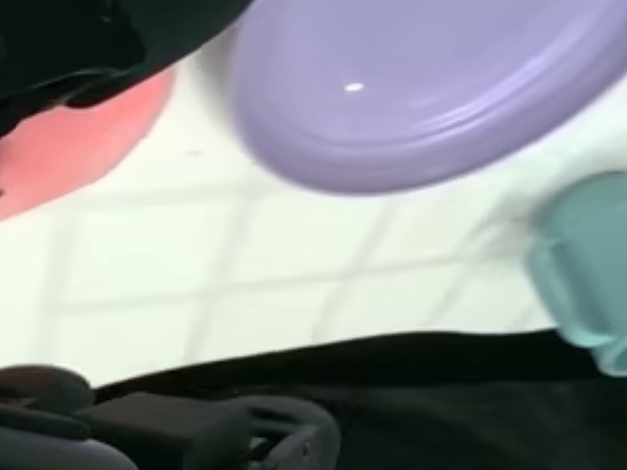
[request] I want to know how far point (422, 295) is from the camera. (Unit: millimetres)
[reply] 602 mm
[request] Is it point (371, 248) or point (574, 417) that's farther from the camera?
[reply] point (574, 417)
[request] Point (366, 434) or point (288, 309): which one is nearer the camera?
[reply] point (288, 309)
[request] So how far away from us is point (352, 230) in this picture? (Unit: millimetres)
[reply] 511 mm
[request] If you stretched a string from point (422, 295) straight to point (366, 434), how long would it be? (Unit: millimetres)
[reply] 368 mm
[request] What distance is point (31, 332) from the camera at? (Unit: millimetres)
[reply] 495 mm
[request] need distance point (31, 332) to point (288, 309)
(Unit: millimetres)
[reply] 157 mm
